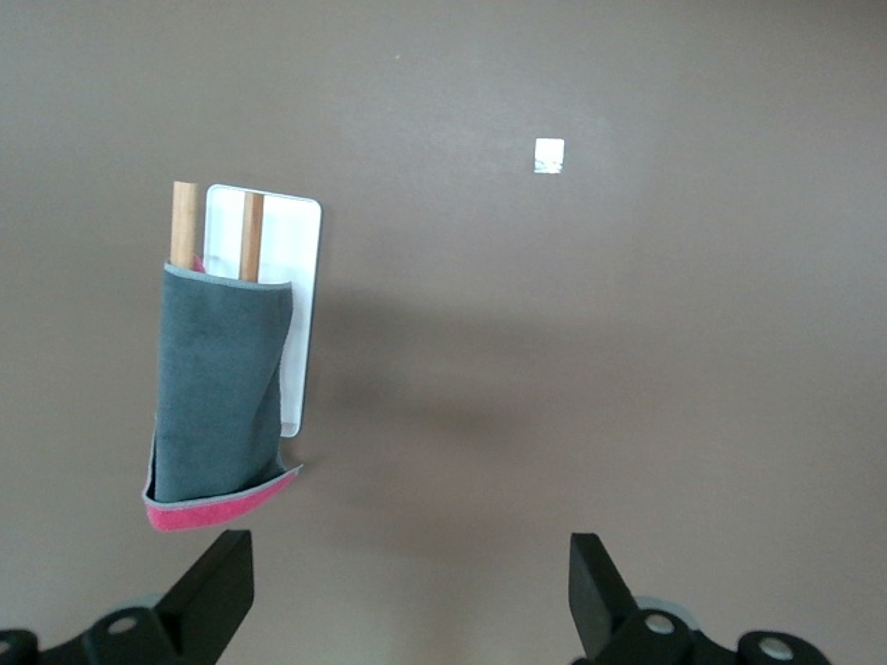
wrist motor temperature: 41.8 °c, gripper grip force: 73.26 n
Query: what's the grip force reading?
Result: 73.26 n
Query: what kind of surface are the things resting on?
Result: a plain, smooth greyish-brown surface
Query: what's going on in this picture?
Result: a folded dark grey-blue and pink cloth lies with two wooden sticks and a white rounded rectangular item on a plain surface, with a small white square further off and black gripper fingers at the bottom edge.
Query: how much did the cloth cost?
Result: i can't tell what the cloth cost from a photo.
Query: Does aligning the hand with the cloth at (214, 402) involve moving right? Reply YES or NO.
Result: NO
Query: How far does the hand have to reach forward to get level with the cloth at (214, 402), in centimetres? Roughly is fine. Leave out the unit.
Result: 26
